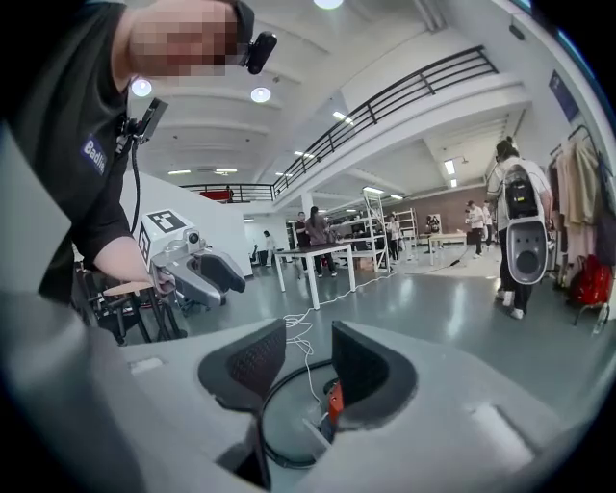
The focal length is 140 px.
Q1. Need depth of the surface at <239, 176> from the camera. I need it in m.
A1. The camera is 6.917 metres from the surface at <239, 176>.

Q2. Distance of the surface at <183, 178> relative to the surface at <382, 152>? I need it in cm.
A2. About 847.8 centimetres.

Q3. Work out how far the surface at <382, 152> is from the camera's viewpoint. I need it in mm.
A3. Looks like 2105 millimetres.

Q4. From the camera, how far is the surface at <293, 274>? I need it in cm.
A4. Depth: 350.1 centimetres.

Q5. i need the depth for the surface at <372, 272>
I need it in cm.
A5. About 255.5 centimetres from the camera.

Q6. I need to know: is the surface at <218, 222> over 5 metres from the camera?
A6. No

